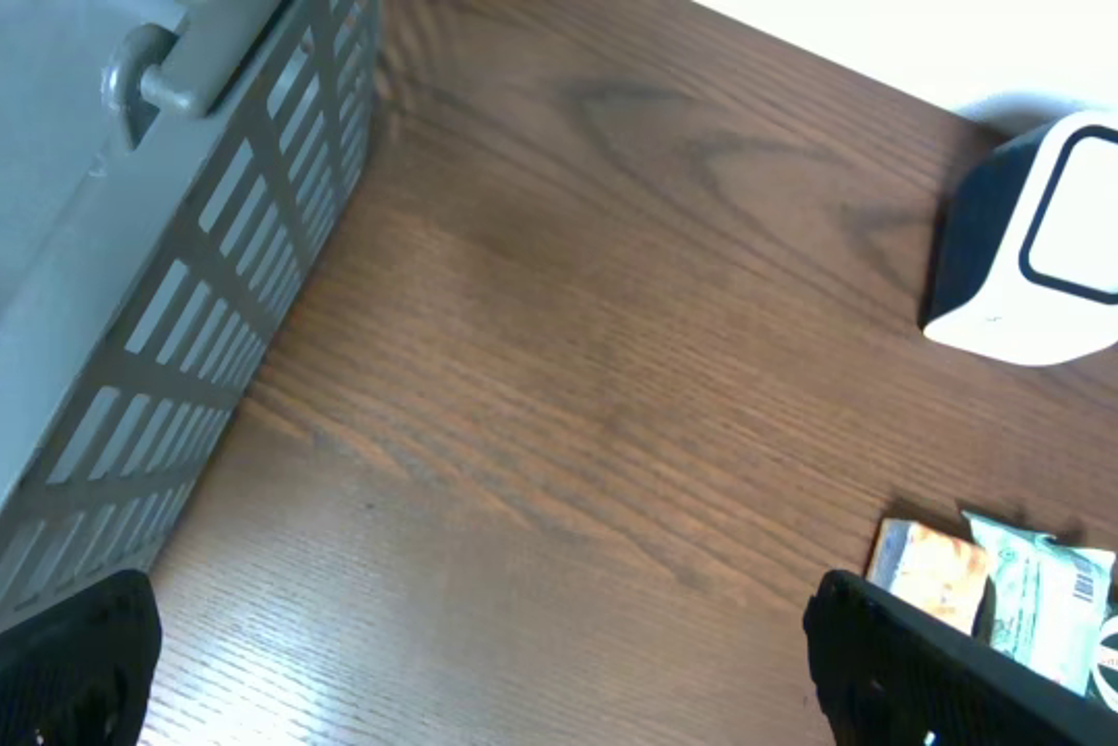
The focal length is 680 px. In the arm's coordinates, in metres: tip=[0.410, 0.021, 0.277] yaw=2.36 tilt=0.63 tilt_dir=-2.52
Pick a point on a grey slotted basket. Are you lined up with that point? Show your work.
Grey slotted basket: pixel (23, 467)
Spot straight below the gripper: (413, 518)
Error right in the picture ~ -0.083 m
Error up in the picture ~ 0.020 m
Picture right, in the arm's axes = (cos(yaw), sin(yaw)) = (cos(2.36), sin(2.36)) = (-0.710, 0.704)
Picture up, in the arm's axes = (-sin(yaw), cos(yaw)) = (-0.704, -0.710)
Move = error right * picture right + error up * picture up = -0.083 * (-0.710, 0.704) + 0.020 * (-0.704, -0.710) = (0.045, -0.073) m
Target = tip + move = (0.410, 0.021) + (0.045, -0.073) = (0.455, -0.052) m
Distance to move = sqrt(0.045**2 + (-0.073)**2) = 0.086 m
Lined up (within 0.02 m)? 0.086 >= 0.02, so no
